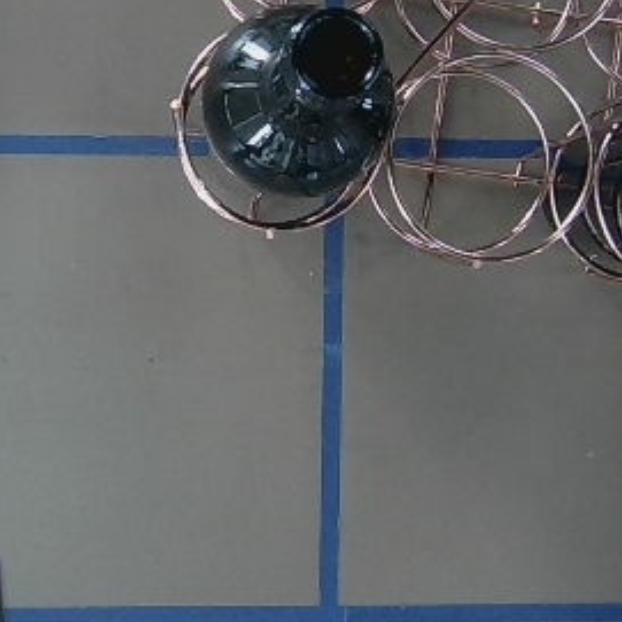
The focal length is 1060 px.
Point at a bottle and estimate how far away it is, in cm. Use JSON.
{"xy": [299, 86], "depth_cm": 29.1}
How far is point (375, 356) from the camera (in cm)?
54.2
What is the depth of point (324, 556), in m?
0.539
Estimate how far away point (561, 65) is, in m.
0.549
